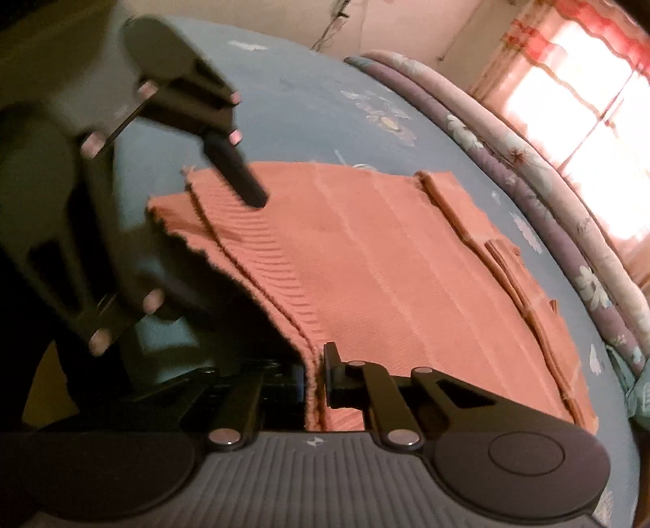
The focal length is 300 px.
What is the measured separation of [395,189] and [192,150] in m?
0.25

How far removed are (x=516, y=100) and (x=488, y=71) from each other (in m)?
0.37

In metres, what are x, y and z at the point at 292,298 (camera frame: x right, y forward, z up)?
(-0.013, 0.173, -0.011)

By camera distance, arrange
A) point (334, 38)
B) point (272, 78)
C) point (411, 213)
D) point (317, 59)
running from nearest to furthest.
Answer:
point (411, 213) < point (272, 78) < point (317, 59) < point (334, 38)

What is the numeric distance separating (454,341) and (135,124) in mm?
380

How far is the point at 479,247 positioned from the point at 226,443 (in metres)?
0.43

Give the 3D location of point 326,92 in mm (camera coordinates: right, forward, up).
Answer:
(27, 574, 412)

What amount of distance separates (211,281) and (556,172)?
1.11 meters

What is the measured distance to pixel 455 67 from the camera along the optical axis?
6.504 feet

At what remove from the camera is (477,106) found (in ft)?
2.94

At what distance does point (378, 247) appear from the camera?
0.910 feet

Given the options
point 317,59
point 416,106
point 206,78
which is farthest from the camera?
point 416,106

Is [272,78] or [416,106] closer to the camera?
[272,78]

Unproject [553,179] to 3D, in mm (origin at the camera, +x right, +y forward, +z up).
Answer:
(796, 727, 334)

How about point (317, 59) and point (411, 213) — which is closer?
point (411, 213)

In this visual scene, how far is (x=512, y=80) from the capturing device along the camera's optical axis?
1.68m

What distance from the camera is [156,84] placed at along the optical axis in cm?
9.8

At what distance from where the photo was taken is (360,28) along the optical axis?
1.44 m

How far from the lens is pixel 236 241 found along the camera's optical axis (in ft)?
0.61

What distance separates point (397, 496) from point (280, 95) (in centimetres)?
53.8

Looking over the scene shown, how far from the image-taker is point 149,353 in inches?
5.62

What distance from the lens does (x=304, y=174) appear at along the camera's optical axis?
294 millimetres

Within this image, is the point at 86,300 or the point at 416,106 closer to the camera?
the point at 86,300
